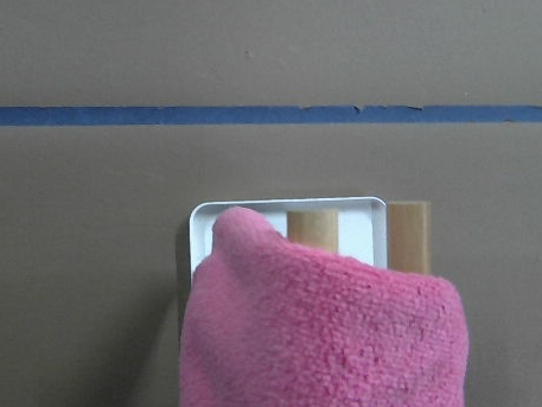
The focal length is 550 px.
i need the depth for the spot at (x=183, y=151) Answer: About 0.291 meters.
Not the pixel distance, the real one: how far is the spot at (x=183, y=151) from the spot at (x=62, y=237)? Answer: About 0.076 meters.
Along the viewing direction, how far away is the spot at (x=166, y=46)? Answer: About 0.290 meters.
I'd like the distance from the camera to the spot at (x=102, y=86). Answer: About 0.285 meters.
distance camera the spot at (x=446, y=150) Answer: About 0.313 meters.
